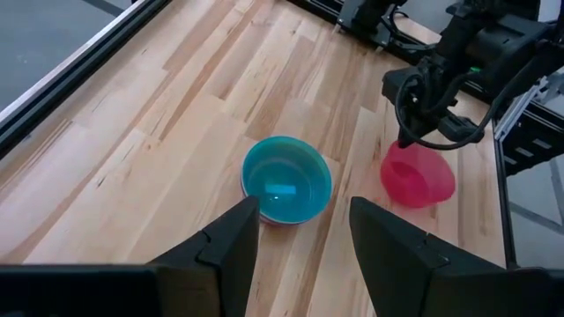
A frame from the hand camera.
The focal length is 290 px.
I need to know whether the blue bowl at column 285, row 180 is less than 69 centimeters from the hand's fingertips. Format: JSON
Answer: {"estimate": true}
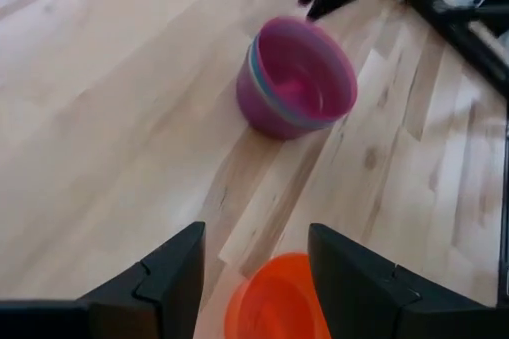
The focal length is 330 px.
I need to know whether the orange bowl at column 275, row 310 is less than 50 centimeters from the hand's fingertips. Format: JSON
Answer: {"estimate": true}
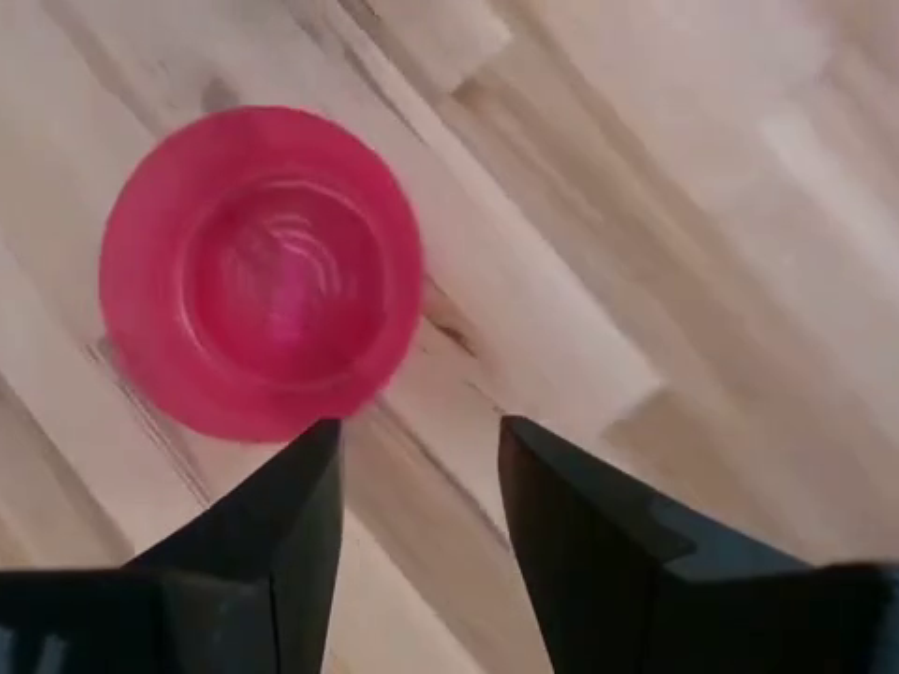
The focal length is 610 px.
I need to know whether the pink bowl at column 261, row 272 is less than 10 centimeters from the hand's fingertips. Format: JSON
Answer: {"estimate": false}
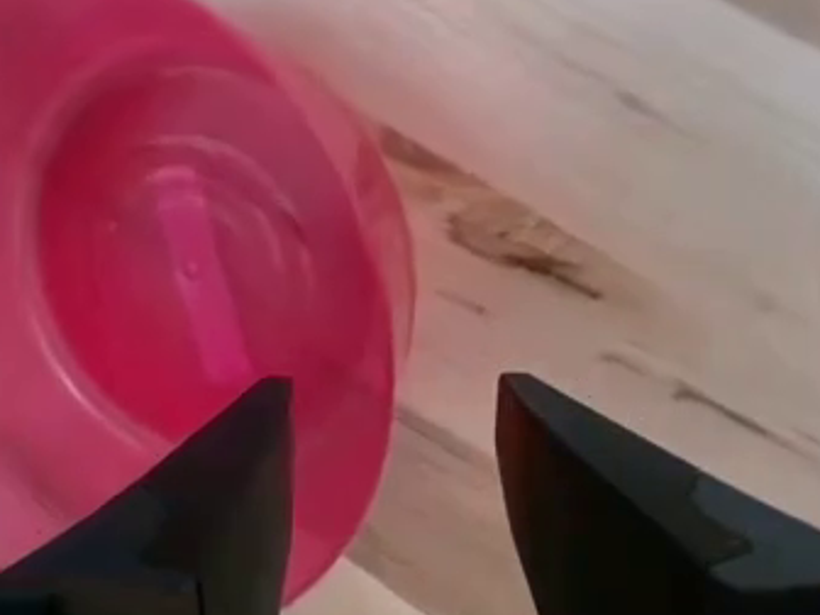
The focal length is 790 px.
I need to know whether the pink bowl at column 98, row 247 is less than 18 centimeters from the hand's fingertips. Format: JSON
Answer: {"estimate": true}
